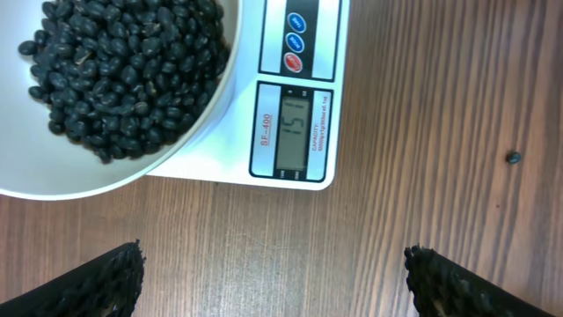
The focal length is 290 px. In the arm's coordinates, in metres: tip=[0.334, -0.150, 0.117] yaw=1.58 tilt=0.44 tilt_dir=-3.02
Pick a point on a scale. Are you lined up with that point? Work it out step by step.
Scale: at (220, 158)
Where the gripper would land: (290, 200)
Offset right in the picture ≈ -0.049 m
Offset up in the picture ≈ 0.031 m
Picture right, in the arm's axes = (cos(yaw), sin(yaw)) = (cos(1.58), sin(1.58)) = (-0.009, 1.000)
Picture up, in the arm's axes = (-sin(yaw), cos(yaw)) = (-1.000, -0.009)
Move = offset right · picture right + offset up · picture up = -0.049 · (-0.009, 1.000) + 0.031 · (-1.000, -0.009) = (-0.031, -0.049) m
New position = tip + move = (0.334, -0.150) + (-0.031, -0.049) = (0.303, -0.199) m
Distance to move = √((-0.031)² + (-0.049)²) = 0.058 m
Lined up (within 0.02 m)? 0.058 ≥ 0.02, so no
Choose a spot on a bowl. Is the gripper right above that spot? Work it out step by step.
Bowl: at (53, 176)
Where the gripper would land: (290, 200)
Offset right in the picture ≈ -0.120 m
Offset up in the picture ≈ 0.023 m
Picture right, in the arm's axes = (cos(yaw), sin(yaw)) = (cos(1.58), sin(1.58)) = (-0.009, 1.000)
Picture up, in the arm's axes = (-sin(yaw), cos(yaw)) = (-1.000, -0.009)
Move = offset right · picture right + offset up · picture up = -0.120 · (-0.009, 1.000) + 0.023 · (-1.000, -0.009) = (-0.022, -0.120) m
New position = tip + move = (0.334, -0.150) + (-0.022, -0.120) = (0.312, -0.270) m
Distance to move = √((-0.022)² + (-0.120)²) = 0.122 m
Lined up (within 0.02 m)? 0.122 ≥ 0.02, so no
